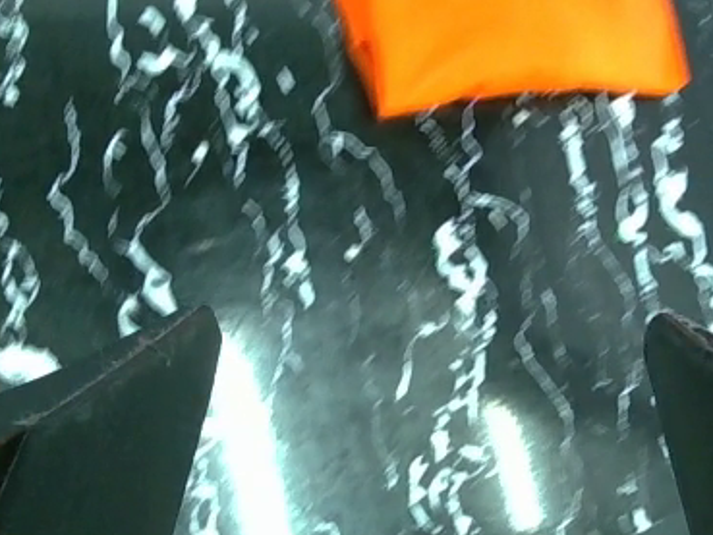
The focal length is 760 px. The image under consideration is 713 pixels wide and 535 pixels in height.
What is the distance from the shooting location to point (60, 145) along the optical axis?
35.2 cm

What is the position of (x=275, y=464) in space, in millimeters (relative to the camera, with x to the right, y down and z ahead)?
(-38, 94, 370)

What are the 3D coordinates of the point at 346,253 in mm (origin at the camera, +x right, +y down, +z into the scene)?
(-4, -7, 393)

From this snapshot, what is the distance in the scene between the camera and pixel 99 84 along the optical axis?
360 mm

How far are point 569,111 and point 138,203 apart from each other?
0.259 meters

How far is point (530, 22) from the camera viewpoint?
0.411 metres

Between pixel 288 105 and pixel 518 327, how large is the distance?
177 mm

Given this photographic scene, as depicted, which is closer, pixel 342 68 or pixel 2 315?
pixel 2 315

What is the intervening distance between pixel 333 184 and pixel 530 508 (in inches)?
8.21

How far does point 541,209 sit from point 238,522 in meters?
0.237

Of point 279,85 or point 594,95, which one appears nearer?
point 279,85

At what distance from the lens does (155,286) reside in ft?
1.180

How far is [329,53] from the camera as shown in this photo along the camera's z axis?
1.318 ft

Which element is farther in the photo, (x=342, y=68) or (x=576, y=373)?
(x=576, y=373)

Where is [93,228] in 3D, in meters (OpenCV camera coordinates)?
(-0.117, -0.018, 0.353)

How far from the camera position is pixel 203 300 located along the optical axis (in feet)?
1.202

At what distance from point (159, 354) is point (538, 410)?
0.336m

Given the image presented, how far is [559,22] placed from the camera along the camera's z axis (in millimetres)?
419

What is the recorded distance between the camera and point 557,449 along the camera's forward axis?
42.5 centimetres

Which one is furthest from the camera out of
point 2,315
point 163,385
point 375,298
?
point 375,298

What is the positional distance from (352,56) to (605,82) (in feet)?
0.512

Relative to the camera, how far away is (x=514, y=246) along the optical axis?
0.430 m

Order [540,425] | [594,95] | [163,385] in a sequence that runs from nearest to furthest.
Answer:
[163,385]
[540,425]
[594,95]
